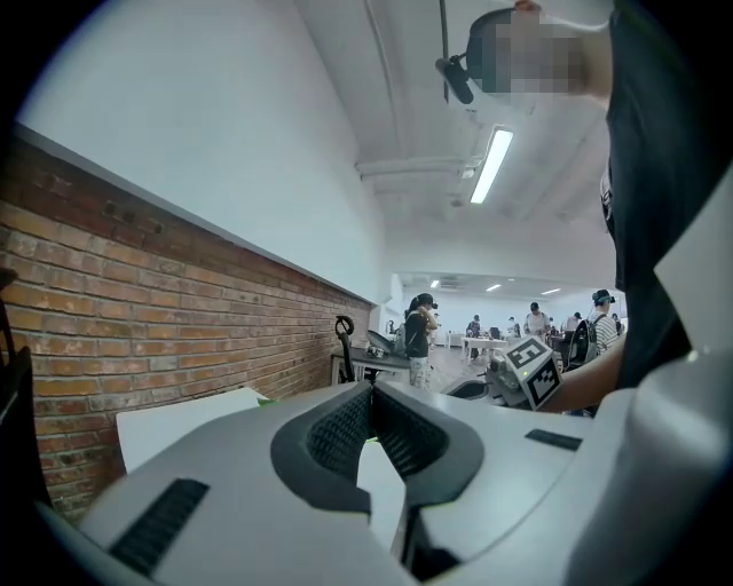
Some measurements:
### What's the camera's distance to point 486,272? Report lengths in meters.
2.85m

### What distance is point 485,227 from the camera at? Report lengths in meters.
2.92m

### Which of point 510,385 and point 306,228 is at the greater distance from the camera?
Point 306,228

### What's the distance from my viewpoint to point 407,221? Report lengths in meters.
3.28m

